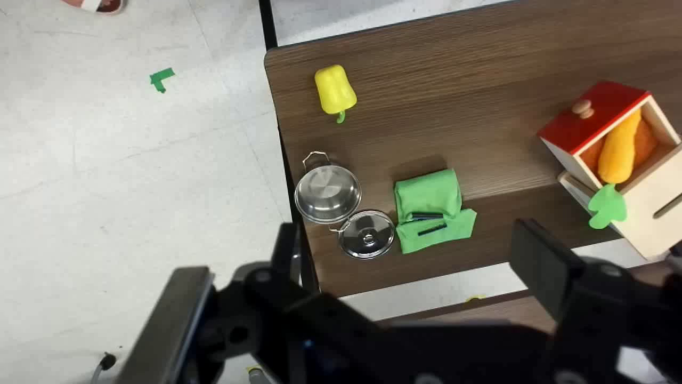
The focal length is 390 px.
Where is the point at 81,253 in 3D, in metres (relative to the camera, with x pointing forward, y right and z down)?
(1.507, -1.004, 0.229)

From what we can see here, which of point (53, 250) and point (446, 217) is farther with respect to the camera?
point (53, 250)

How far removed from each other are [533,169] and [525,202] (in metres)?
0.063

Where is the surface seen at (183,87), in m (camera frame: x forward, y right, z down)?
(1.246, -0.506, -0.337)

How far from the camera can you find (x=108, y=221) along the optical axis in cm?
144.6

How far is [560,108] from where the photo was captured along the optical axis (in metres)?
0.596

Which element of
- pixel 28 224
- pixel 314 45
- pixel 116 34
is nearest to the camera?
pixel 314 45

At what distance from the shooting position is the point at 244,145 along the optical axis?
4.447 ft

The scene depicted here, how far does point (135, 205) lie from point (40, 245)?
0.418m

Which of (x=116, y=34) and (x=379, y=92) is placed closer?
(x=379, y=92)

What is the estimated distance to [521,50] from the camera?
1.801ft

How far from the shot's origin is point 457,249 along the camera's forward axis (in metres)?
0.711

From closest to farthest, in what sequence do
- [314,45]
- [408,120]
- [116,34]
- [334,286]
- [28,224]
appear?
1. [314,45]
2. [408,120]
3. [334,286]
4. [116,34]
5. [28,224]

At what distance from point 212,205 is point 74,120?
0.511 meters

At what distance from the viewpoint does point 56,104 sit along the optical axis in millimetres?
1229

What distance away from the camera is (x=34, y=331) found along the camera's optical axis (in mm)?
1701

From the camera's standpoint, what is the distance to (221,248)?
1.564 meters

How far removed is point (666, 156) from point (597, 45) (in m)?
0.179

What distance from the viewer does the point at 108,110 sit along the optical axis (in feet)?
4.119

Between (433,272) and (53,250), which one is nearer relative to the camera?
(433,272)

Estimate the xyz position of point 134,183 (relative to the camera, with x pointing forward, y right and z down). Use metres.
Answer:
(1.381, -0.732, -0.035)

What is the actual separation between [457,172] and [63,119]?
1.259 meters

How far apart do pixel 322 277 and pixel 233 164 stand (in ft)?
2.629
